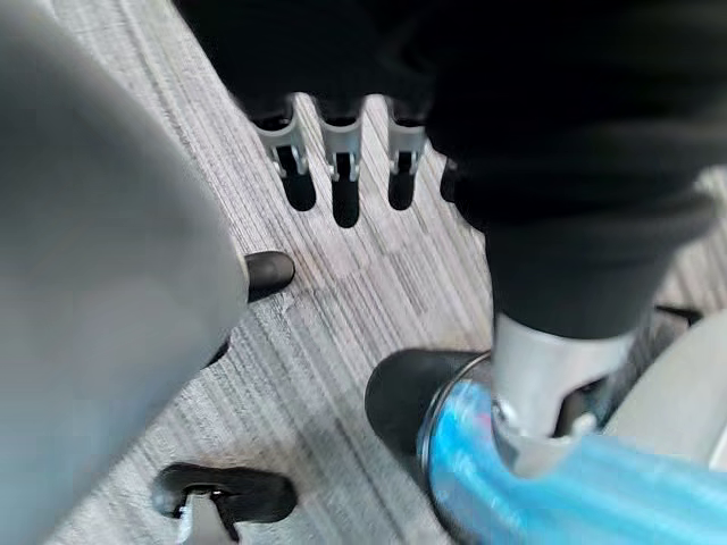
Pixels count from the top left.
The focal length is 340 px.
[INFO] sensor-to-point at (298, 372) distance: 52 cm.
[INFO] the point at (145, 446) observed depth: 44 cm.
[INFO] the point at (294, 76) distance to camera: 6 cm.
